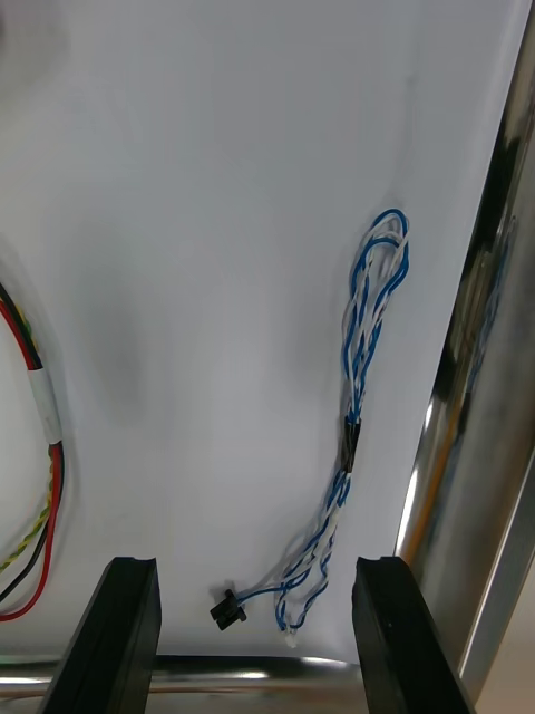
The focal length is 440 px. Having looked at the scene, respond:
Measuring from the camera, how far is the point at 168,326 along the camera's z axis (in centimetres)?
12.1

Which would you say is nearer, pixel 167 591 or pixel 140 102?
pixel 140 102

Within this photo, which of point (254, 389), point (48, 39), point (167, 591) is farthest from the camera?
point (167, 591)

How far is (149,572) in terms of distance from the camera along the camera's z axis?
0.313ft

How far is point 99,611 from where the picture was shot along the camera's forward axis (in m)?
0.085

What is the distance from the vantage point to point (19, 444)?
0.431 ft

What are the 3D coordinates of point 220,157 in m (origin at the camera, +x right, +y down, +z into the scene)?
(-0.009, -0.048, 0.107)

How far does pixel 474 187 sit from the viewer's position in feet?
0.373

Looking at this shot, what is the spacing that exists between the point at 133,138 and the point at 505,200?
9.4cm

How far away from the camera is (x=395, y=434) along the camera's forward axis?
140mm

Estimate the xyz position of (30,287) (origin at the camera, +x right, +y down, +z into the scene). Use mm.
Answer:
(-59, -18, 114)

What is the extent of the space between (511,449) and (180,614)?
129 mm

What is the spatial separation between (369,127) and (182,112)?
0.045 meters

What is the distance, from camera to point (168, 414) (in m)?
0.131

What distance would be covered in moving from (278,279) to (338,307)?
0.062 ft

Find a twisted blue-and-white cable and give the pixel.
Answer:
[359, 413]

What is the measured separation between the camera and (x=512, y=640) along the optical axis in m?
0.186

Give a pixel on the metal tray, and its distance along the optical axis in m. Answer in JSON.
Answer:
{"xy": [223, 224], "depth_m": 0.112}

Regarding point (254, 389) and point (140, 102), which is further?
point (254, 389)
